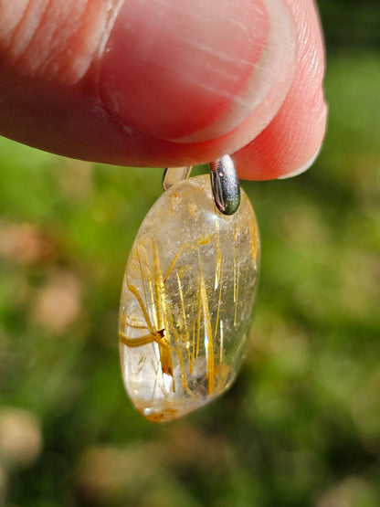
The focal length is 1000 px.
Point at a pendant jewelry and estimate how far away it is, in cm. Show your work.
Location: (188, 292)
Opposite edges: (164, 420), (221, 157)
Apparent span = √((221 − 164)² + (420 − 157)²) = 269 px
True span ≈ 2.2 cm
Depth = focal length × true span / apparent span = 1000 × 2.2 / 269 = 8.2 cm
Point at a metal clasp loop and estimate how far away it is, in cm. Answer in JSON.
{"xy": [217, 183], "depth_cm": 8.0}
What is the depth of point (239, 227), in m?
0.083
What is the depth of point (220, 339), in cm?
8.4
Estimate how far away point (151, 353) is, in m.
0.083
